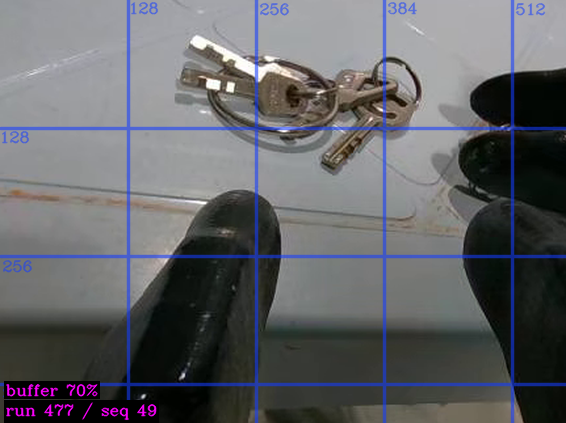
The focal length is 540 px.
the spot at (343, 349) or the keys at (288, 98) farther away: The keys at (288, 98).
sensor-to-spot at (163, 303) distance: 7 cm.
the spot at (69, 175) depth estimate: 14 cm.
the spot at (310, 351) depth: 13 cm.
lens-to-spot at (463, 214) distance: 16 cm.
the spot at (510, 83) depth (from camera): 19 cm.
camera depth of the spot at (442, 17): 28 cm.
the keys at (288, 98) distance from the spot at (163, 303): 12 cm.
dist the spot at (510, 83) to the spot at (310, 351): 13 cm.
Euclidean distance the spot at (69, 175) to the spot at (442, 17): 22 cm.
